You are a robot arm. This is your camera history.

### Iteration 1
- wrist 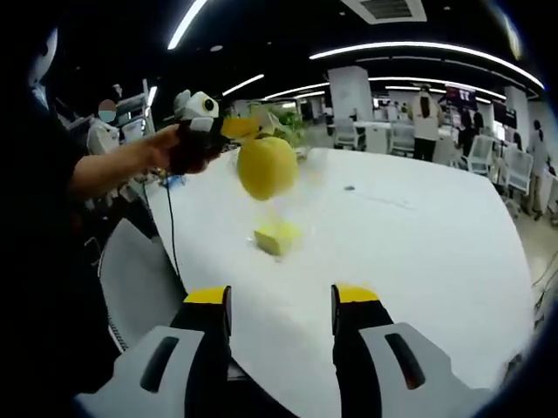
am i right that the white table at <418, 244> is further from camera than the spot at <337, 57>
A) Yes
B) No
B

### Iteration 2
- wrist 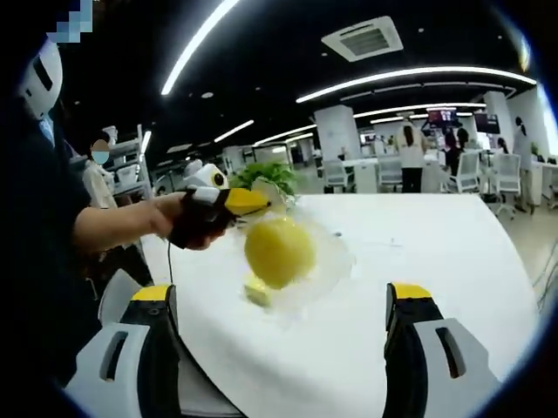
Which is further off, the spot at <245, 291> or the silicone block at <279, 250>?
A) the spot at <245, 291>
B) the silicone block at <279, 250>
A
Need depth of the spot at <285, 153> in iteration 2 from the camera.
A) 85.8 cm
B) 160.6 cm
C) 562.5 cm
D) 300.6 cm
C
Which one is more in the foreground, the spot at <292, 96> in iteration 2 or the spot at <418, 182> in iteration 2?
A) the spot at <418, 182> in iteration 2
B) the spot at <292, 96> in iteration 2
A
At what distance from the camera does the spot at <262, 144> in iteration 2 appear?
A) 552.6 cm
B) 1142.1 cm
A
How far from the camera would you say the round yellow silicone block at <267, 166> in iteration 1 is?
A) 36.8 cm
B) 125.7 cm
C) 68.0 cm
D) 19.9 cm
D
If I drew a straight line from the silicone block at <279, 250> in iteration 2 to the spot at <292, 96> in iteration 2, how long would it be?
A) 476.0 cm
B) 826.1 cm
A
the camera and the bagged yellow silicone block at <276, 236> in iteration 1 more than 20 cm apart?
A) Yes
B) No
A
